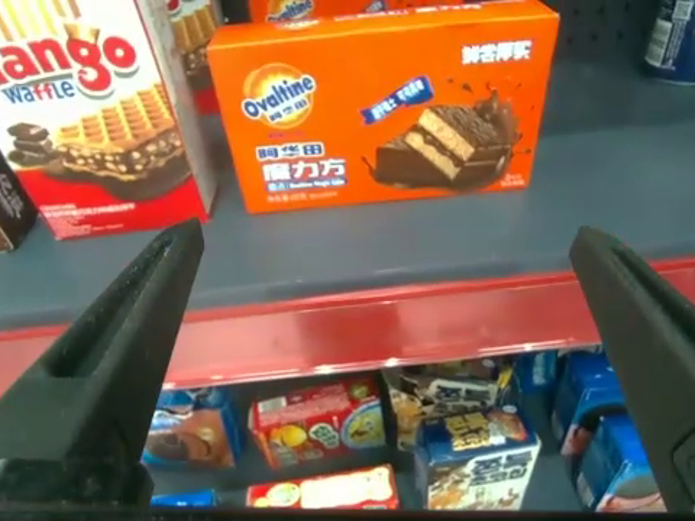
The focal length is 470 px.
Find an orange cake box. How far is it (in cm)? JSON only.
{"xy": [382, 102], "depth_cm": 24.7}
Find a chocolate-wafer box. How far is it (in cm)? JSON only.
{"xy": [74, 89], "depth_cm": 22.6}
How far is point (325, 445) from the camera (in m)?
0.58
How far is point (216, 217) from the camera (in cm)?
28.6
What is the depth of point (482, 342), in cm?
23.9
